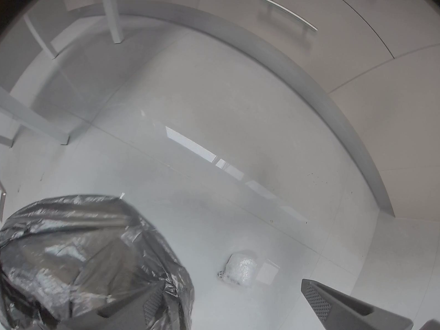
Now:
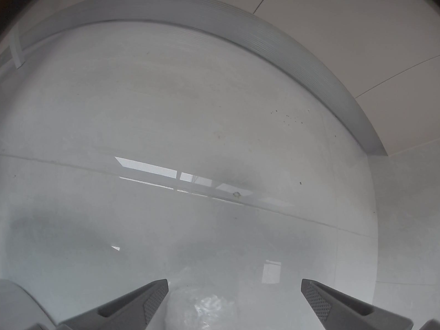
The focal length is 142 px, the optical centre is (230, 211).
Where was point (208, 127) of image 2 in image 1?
[270, 184]
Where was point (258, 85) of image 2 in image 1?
[308, 152]
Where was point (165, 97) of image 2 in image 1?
[254, 160]
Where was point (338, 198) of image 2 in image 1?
[330, 237]
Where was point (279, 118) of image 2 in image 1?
[310, 180]
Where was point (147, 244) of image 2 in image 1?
[230, 232]
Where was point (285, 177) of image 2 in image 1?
[298, 218]
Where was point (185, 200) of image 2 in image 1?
[250, 218]
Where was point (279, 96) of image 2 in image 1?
[318, 162]
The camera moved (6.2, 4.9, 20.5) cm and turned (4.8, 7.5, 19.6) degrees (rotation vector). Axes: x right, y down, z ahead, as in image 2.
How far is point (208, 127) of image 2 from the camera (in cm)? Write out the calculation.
Same point in image 1: (270, 184)
Lens distortion: too large to triangulate
Estimated depth ≈ 17.2 cm
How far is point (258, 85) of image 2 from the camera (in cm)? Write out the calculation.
Same point in image 1: (308, 152)
Lens distortion: too large to triangulate
Estimated depth ≈ 23.2 cm
